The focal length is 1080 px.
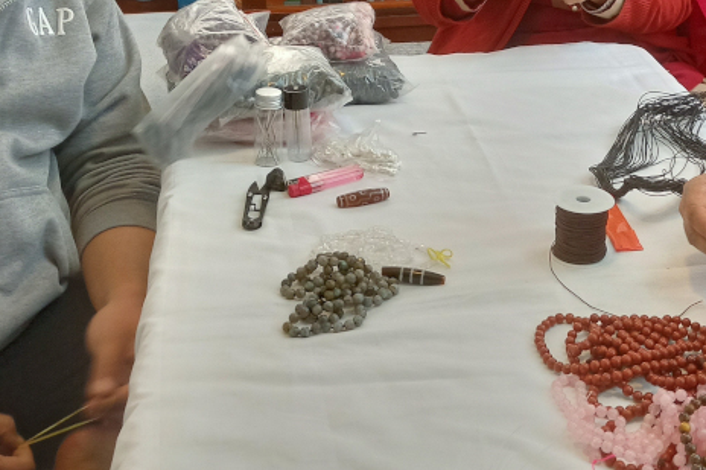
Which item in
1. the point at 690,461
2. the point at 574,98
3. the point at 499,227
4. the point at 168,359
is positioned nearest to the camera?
the point at 690,461

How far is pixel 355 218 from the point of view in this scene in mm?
1112

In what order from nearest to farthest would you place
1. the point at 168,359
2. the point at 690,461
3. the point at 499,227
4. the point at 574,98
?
the point at 690,461 → the point at 168,359 → the point at 499,227 → the point at 574,98

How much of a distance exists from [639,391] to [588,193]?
25 centimetres

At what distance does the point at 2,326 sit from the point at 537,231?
532 millimetres

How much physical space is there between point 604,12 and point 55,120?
0.88 meters

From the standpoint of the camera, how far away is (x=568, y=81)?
4.59ft

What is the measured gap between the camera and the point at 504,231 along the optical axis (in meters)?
1.07

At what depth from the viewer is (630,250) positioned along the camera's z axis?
1.03m

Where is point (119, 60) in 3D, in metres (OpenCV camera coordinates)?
(-0.27, -0.21, 1.29)

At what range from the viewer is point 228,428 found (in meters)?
0.84

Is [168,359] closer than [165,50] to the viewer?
Yes

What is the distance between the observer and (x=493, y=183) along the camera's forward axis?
1.16 meters

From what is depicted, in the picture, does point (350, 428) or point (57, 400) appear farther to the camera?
point (57, 400)

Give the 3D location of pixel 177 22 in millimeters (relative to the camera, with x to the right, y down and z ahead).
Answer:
(-218, -268, 1376)

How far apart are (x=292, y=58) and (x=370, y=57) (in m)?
0.12

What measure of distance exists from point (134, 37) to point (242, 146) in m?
0.25

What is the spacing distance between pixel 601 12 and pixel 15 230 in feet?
3.16

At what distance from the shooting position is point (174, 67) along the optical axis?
1.34 m

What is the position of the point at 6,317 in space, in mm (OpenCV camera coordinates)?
(-334, 77, 1129)

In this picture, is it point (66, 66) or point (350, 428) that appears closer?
point (350, 428)

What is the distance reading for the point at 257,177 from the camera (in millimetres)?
1202

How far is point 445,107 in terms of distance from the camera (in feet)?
4.41
